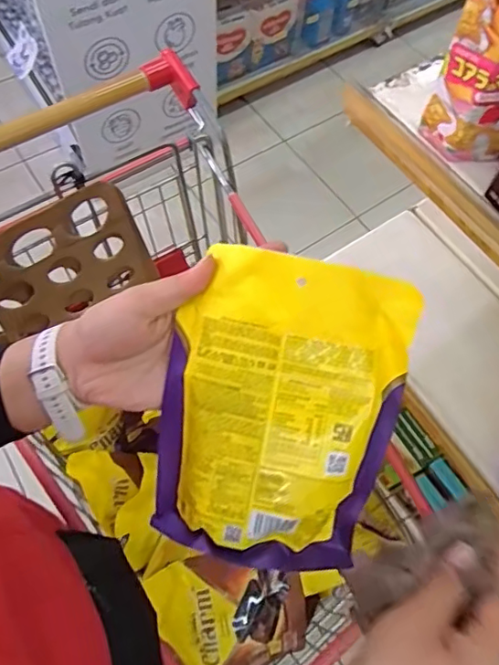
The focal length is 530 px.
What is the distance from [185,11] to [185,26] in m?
0.042

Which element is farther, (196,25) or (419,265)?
(196,25)

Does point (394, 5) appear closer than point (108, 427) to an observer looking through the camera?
No

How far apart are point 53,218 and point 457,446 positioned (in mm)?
513

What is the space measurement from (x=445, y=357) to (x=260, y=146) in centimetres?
133.0

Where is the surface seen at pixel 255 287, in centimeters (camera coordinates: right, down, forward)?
(0.4, -3.1, 34.4)

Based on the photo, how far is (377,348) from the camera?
1.137ft

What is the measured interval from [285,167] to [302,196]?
4.47 inches

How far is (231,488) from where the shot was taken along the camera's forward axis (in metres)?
0.364

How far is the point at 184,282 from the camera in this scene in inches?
13.80

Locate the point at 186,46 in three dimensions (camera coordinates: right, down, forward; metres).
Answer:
(-0.170, -0.767, 1.322)

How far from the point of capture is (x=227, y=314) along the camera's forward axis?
353 millimetres

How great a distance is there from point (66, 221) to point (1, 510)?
0.363m

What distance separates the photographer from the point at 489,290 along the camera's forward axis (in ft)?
2.165

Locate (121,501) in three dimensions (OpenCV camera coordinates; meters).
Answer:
(-0.175, 0.222, 0.796)

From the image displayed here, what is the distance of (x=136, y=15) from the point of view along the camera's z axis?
114.8cm

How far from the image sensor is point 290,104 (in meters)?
1.920

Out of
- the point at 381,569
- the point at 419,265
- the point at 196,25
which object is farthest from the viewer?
the point at 196,25

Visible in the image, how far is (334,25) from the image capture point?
1.738m

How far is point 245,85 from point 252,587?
149.8cm

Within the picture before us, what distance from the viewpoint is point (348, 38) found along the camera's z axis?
1875 millimetres

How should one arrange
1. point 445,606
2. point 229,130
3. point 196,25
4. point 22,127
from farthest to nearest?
point 229,130
point 196,25
point 22,127
point 445,606

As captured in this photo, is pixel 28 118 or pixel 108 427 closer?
pixel 28 118
